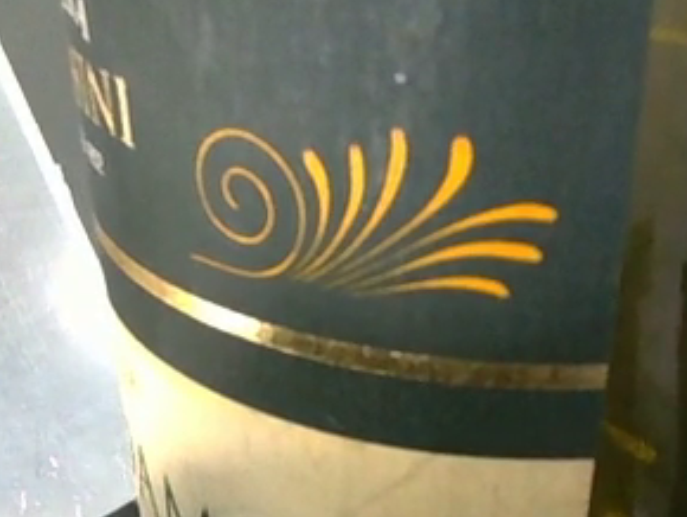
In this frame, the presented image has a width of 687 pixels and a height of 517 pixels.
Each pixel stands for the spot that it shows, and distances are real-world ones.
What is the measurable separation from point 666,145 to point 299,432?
0.032 m

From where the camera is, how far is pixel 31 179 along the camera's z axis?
0.381m

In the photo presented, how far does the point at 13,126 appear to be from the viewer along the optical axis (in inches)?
14.83

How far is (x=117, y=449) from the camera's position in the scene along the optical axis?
408 millimetres

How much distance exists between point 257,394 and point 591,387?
24mm

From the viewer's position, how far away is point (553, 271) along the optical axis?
0.192 ft

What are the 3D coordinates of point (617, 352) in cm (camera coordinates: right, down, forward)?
(1.8, 0.6, 6.0)

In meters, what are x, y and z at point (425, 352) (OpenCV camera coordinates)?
(0.005, 0.006, 0.061)

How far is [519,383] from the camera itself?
61mm

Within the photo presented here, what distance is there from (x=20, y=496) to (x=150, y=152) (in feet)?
1.417

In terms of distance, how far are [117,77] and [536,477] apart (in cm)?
4.0

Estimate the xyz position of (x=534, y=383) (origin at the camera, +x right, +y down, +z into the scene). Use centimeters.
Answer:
(1.3, 0.8, 6.1)

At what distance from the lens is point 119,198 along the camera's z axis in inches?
2.85

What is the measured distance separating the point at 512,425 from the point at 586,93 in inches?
0.88

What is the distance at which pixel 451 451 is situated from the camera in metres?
0.063

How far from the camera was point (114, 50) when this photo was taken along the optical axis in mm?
68

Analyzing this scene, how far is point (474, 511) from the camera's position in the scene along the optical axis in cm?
6.4

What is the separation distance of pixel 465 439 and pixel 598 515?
12 mm
